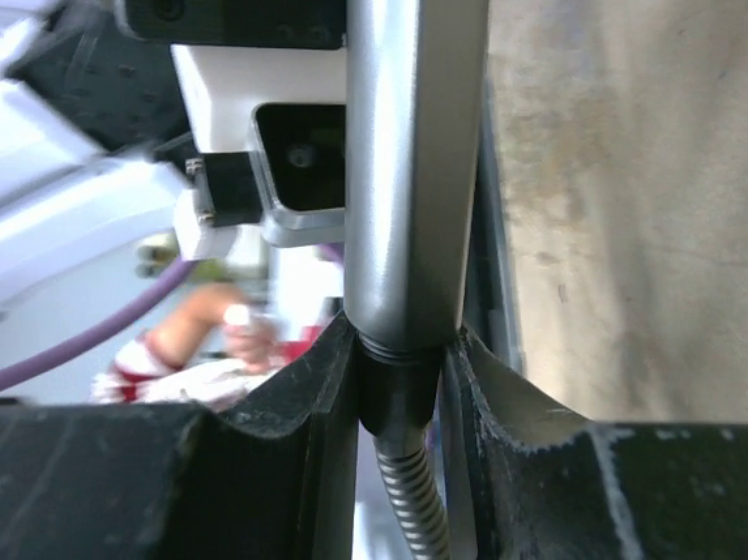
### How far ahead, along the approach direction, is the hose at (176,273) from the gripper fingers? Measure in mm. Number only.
35

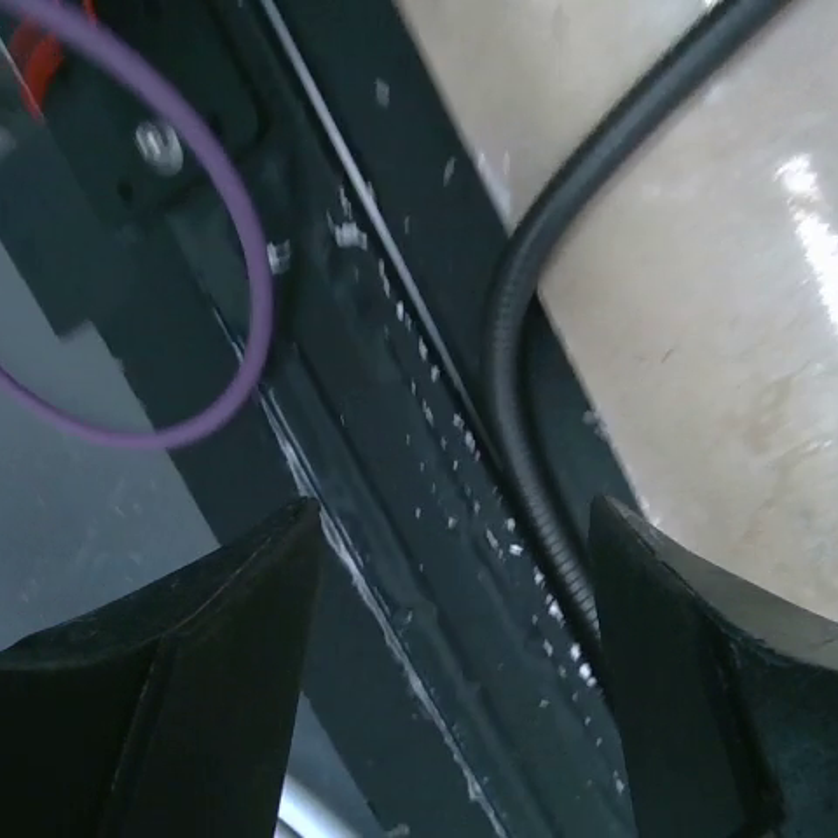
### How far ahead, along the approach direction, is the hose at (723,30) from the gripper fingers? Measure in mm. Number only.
115

